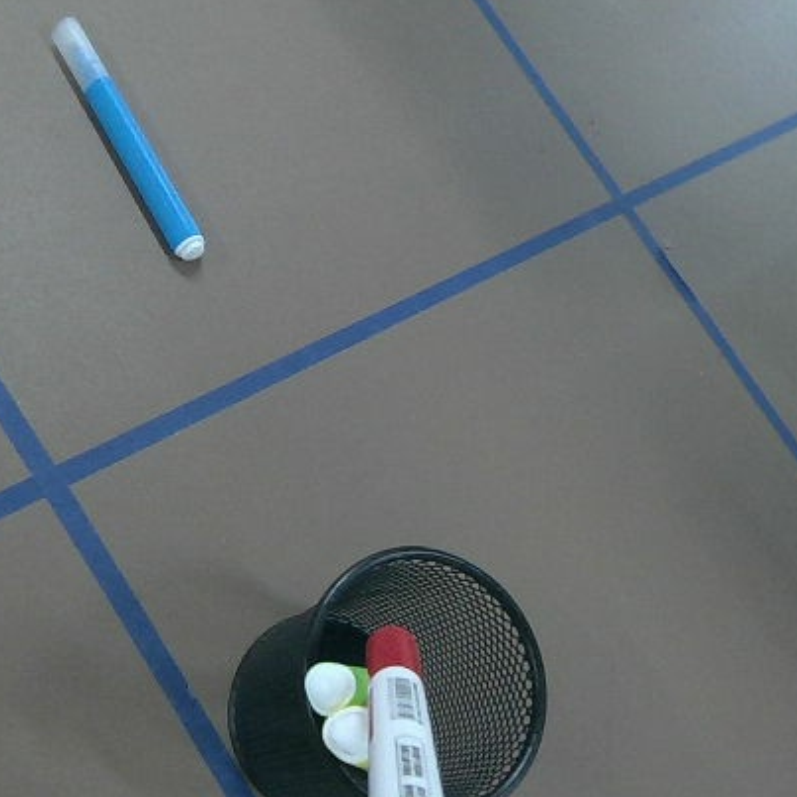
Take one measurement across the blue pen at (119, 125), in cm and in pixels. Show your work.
Actual span ≈ 13.5 cm
Endpoints: (60, 23), (196, 257)
Span in the image = √((196 - 60)² + (257 - 23)²) = 271 px
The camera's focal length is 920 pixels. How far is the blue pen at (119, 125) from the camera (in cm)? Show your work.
Distance from the camera = focal length · actual span / span in the image = 920 · 13.5 / 271 = 45.8 cm
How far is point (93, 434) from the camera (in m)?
0.387
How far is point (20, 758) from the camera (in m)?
0.332
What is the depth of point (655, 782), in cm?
43.6
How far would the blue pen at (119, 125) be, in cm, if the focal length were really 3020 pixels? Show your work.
Distance from the camera = focal length · actual span / span in the image = 3020 · 13.5 / 271 = 150.4 cm
